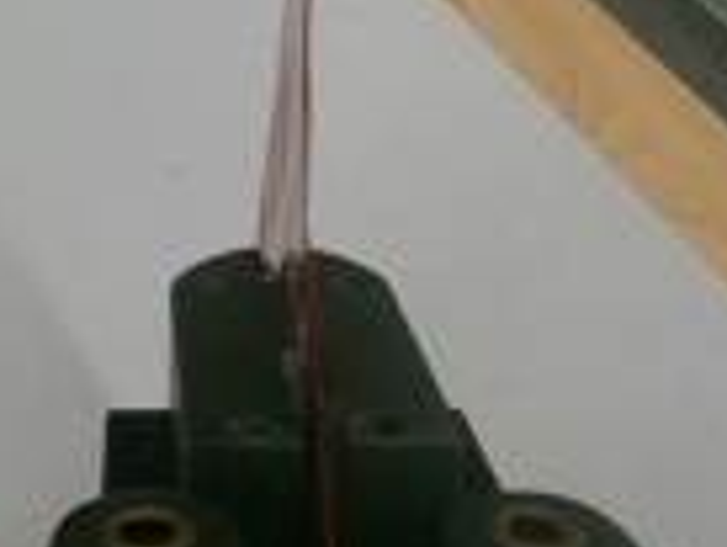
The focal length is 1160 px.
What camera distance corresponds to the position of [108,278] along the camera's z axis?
1.304ft

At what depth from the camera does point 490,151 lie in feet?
1.43

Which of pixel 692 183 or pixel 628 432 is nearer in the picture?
pixel 628 432

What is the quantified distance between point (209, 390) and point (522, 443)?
0.981ft

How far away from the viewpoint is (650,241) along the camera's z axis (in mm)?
421

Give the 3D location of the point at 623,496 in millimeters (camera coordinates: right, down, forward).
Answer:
(78, 69, 372)

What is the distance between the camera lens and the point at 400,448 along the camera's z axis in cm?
8.1

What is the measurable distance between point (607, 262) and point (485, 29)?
5.23 inches

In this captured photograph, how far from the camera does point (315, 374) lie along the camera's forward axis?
90 mm

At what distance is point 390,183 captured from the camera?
425 millimetres

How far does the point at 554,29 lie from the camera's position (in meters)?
0.50

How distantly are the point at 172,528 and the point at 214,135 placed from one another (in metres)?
0.37

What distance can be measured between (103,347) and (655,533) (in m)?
0.18

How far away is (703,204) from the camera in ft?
1.49

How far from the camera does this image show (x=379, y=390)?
8.8 cm

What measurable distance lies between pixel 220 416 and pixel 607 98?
41.6cm

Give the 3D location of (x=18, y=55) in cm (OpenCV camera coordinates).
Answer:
(-13.8, -8.7, 44.5)

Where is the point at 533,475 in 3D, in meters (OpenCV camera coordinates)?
(0.051, 0.063, 0.373)

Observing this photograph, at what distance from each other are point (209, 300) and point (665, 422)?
0.976 ft
